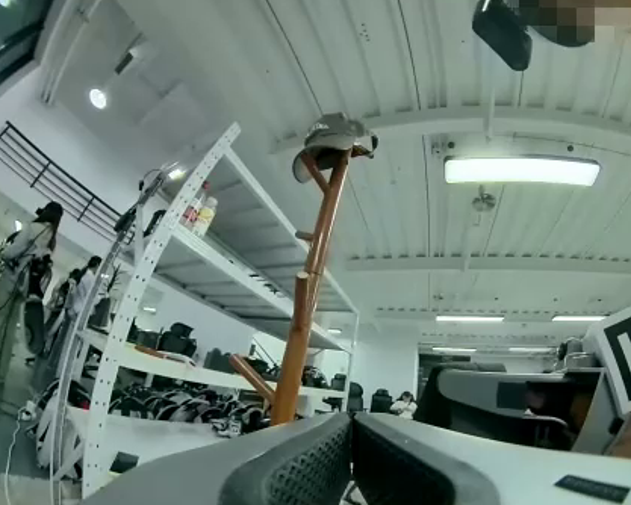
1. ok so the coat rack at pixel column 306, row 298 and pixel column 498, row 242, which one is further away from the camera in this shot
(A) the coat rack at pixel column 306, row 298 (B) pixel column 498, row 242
B
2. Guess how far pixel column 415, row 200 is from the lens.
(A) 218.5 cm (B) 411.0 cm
A
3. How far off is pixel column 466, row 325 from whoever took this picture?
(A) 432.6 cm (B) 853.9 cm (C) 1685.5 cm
A
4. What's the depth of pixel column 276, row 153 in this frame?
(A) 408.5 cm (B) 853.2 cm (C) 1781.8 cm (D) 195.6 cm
D
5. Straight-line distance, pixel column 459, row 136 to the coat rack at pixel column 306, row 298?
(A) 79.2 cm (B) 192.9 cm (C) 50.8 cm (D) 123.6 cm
B
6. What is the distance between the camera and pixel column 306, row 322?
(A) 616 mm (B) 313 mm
B
